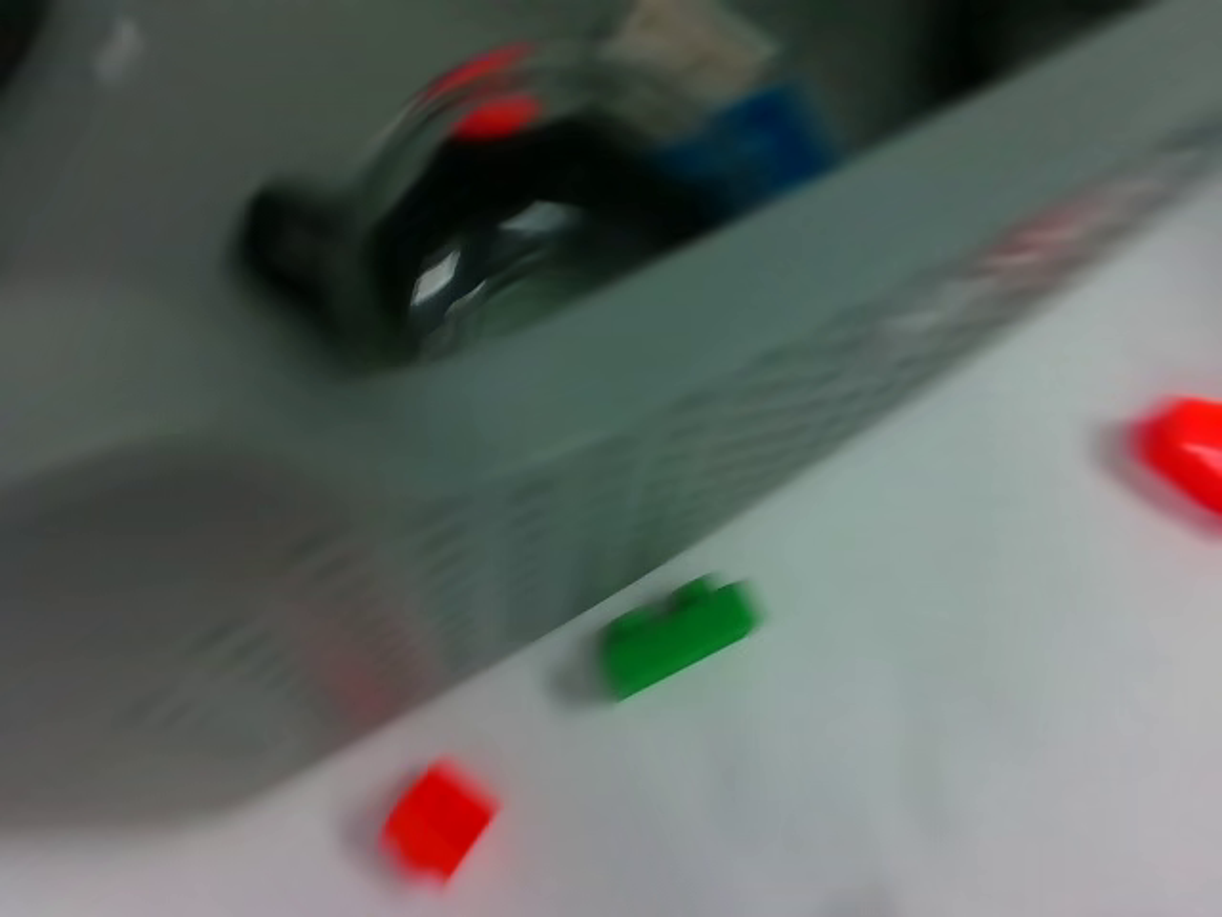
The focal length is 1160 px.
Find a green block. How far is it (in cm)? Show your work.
Position in the image: (655, 640)
Endpoints: (602, 668), (745, 596)
Apparent span = sqrt((745 - 602)**2 + (668 - 596)**2) = 160 px
Actual span ~ 3.2 cm
Depth = focal length * actual span / apparent span = 1160 * 3.2 / 160 = 23.2 cm
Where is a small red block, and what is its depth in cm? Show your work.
Position in the image: (440, 820)
Endpoints: (404, 863), (470, 781)
Apparent span = sqrt((470 - 404)**2 + (863 - 781)**2) = 105 px
Actual span ~ 1.9 cm
Depth = focal length * actual span / apparent span = 1160 * 1.9 / 105 = 21.0 cm
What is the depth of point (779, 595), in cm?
24.4
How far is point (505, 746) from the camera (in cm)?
23.2
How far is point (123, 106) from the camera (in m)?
0.261
